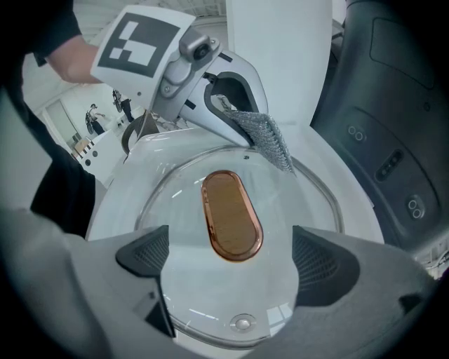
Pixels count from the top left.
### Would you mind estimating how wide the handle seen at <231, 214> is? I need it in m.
0.035 m

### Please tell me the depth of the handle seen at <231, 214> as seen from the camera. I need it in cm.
7.3 cm

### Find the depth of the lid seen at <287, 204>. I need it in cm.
15.4 cm

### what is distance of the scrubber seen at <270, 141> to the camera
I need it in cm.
11.1 cm

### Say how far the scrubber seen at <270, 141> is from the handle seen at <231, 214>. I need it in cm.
8.9 cm

